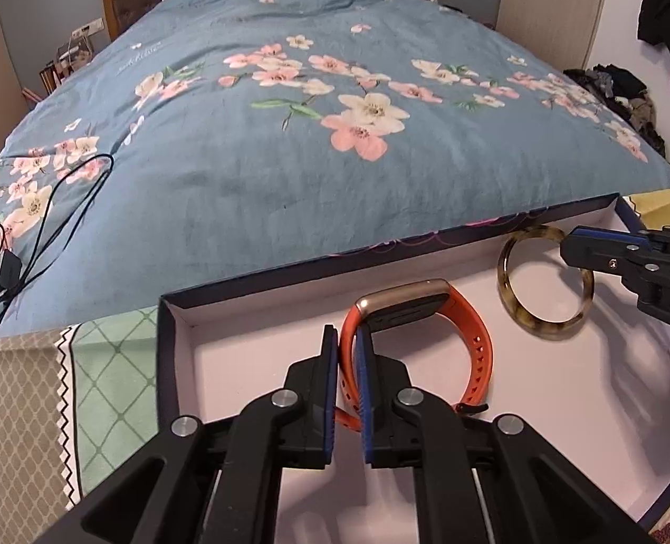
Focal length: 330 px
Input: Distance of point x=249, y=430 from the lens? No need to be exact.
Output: Roughly 7cm from the viewpoint.
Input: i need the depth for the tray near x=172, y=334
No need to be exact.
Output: It's roughly 13cm from the lens.
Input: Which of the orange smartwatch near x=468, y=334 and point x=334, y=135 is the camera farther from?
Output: Point x=334, y=135, by depth.
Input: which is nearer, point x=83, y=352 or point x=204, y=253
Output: That would be point x=83, y=352.
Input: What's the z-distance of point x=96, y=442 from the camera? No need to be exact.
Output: About 12cm.
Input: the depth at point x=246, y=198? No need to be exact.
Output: Somewhere near 30cm.
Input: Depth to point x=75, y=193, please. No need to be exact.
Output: I'd say 39cm.
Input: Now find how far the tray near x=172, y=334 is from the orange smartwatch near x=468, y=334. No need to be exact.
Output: It comes to 13cm.
